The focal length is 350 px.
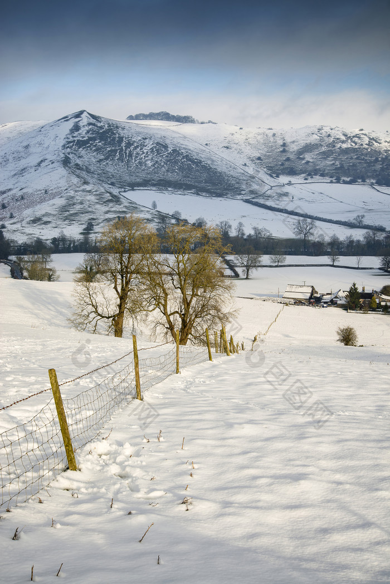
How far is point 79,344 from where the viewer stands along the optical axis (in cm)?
1819

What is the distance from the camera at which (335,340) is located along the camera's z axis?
4012 centimetres

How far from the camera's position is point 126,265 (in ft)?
85.4

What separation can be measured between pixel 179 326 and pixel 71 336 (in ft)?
37.7

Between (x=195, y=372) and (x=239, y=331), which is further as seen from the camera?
(x=239, y=331)

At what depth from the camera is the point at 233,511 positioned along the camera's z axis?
4086 mm

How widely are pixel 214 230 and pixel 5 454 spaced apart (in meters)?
22.4

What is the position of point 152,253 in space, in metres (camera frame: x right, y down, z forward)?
(-3.25, -2.97, 26.88)

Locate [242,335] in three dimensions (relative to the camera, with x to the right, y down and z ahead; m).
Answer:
(5.40, 4.93, 39.38)

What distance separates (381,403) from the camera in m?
8.83

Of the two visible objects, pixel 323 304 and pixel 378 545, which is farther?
pixel 323 304

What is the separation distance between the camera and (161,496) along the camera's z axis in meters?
4.44

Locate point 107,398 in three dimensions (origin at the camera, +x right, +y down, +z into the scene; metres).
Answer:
(-2.22, 2.69, 8.79)

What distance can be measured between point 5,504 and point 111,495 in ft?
4.05

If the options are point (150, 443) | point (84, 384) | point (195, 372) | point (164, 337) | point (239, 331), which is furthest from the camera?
point (239, 331)

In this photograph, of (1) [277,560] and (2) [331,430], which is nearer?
(1) [277,560]

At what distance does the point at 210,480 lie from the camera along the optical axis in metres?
4.81

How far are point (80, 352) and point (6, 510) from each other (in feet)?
38.9

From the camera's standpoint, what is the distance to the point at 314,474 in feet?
16.1

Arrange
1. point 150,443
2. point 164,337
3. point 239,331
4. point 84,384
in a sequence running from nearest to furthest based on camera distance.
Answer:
point 150,443 → point 84,384 → point 164,337 → point 239,331

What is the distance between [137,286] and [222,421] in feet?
67.7

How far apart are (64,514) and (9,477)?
1.36 m

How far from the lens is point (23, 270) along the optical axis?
2790 inches
